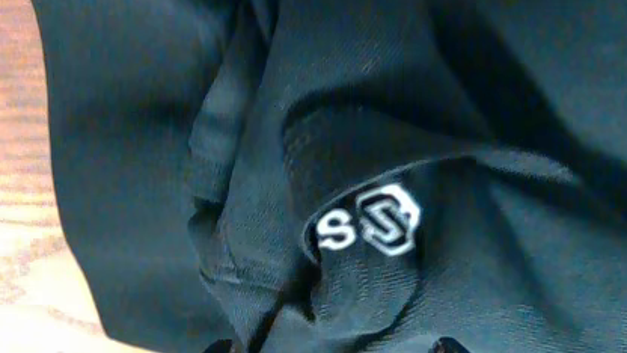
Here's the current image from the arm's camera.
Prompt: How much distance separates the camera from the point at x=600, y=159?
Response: Somewhere near 149 mm.

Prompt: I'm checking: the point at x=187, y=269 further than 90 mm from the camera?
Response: Yes

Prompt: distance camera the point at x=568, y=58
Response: The depth is 139 mm.

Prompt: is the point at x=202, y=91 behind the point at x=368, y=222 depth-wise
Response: Yes

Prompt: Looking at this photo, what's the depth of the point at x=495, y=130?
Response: I'd estimate 148 mm.

